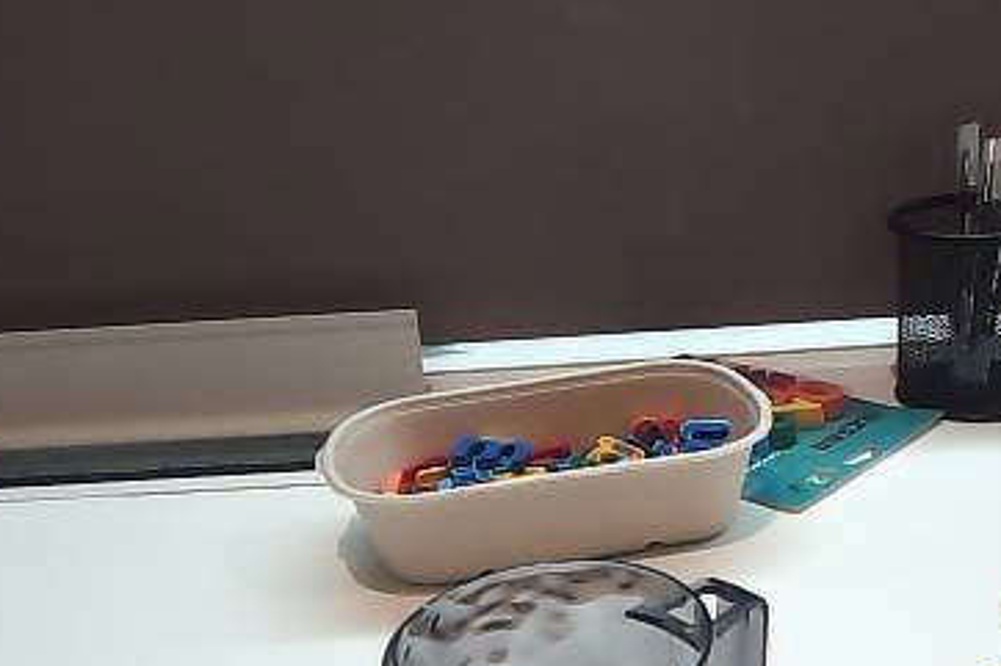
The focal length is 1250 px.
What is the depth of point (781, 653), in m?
0.450
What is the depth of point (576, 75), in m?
0.671
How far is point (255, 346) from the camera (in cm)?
69.5
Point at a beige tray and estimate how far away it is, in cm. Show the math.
Position in the image: (662, 501)
Endpoints: (352, 501), (764, 434)
Size in the image = sqrt((764 - 352)^2 + (501 - 434)^2) = 417 px
True size ≈ 16.6 cm
Distance from the camera = focal length * true size / size in the image = 1250 * 16.6 / 417 = 49.8 cm
